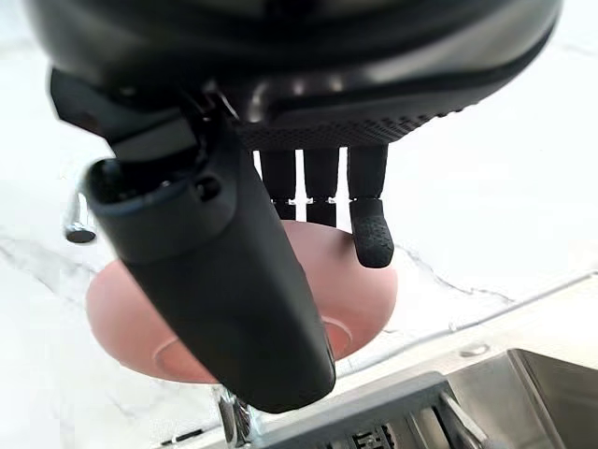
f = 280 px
- 3D dist the surface at (573,431) to the surface at (349,336): 17.8 cm
- the surface at (349,336) vs the surface at (237,381) closest: the surface at (237,381)
- the surface at (330,262) range from camera: 12.6 cm
- distance from camera to the surface at (234,331): 6.6 cm
